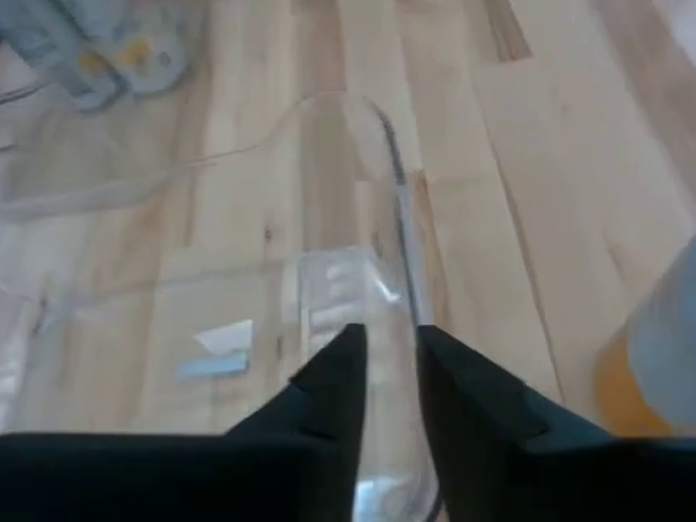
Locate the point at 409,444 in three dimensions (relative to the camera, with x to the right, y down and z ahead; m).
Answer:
(0.029, 0.087, 0.222)

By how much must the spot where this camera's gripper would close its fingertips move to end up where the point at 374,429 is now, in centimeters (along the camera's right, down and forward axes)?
(0.2, 6.2, 11.9)

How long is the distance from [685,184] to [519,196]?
0.289 ft

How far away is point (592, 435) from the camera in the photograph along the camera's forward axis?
6.0cm

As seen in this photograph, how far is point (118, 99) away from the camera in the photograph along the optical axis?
0.400m

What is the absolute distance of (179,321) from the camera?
0.928 feet

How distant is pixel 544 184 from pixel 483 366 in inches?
8.79

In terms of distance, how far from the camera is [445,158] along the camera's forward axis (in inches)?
11.92

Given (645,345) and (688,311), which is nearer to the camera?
(688,311)

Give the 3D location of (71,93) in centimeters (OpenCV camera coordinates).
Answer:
(-22.8, -13.8, 38.7)

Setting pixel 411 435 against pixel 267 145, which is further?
pixel 267 145

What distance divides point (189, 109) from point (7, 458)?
1.274ft

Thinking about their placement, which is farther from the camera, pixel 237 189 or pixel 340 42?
pixel 340 42

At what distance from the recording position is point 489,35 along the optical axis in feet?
1.176

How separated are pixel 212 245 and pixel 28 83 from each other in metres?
0.297

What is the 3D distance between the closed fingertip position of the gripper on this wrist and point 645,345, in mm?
98

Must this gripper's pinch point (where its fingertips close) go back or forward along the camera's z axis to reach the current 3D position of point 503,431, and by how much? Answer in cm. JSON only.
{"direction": "back", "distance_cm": 4.9}

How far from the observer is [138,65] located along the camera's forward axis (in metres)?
0.378

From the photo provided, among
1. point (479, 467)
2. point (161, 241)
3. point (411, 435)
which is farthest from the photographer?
point (161, 241)

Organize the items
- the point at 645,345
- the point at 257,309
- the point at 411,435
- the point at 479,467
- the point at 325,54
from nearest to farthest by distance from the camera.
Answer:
the point at 479,467 → the point at 645,345 → the point at 411,435 → the point at 257,309 → the point at 325,54

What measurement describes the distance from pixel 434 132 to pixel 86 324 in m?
0.258

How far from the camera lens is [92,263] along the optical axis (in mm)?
320

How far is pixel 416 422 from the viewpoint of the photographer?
0.226m

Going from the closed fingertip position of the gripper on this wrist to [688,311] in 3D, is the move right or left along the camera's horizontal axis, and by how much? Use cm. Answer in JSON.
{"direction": "right", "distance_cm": 8.2}

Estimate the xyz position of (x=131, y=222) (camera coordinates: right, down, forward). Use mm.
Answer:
(-152, -27, 330)

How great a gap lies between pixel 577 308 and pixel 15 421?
1.057ft

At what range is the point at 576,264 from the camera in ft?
0.809
